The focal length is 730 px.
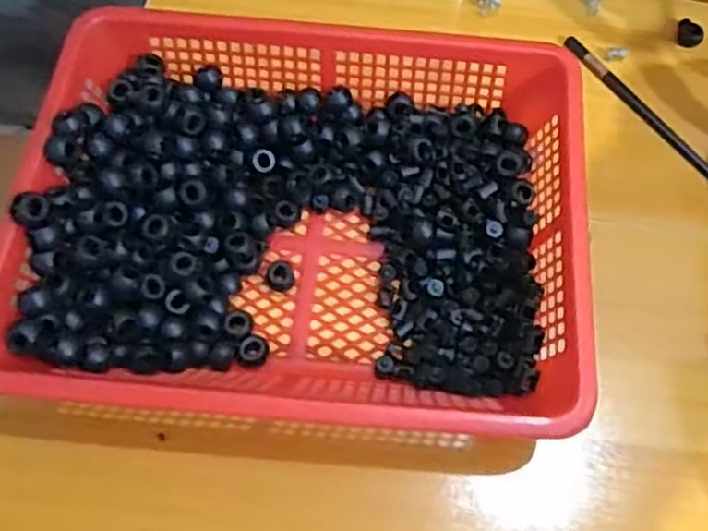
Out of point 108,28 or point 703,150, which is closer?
point 108,28

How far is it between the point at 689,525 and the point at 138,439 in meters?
0.296

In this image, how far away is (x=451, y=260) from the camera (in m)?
0.421

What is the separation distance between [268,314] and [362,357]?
61mm

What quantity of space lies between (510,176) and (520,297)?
73mm

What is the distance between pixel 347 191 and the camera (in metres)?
0.452

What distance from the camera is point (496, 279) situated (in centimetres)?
40.4

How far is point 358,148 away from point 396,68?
0.179 ft

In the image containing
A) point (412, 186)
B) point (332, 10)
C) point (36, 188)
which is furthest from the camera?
point (332, 10)

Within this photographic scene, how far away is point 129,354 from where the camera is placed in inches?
15.59

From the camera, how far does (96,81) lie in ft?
1.422

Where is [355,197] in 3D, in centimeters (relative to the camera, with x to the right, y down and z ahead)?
(0.3, -4.6, 45.4)

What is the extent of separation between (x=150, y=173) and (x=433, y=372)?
0.195 meters

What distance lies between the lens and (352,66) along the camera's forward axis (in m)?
0.439

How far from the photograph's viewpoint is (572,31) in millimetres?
504

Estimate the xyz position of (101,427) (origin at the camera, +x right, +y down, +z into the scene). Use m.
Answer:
(-0.134, 0.083, 0.415)

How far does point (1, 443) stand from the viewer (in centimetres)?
41.3

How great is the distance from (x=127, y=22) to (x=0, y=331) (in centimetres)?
18.8

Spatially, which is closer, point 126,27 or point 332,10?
point 126,27

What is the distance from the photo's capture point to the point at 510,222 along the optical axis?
1.348 feet

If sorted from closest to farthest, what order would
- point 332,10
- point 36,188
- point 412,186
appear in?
point 36,188 → point 412,186 → point 332,10

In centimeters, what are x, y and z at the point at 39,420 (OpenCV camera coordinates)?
(-16.6, 7.8, 41.4)
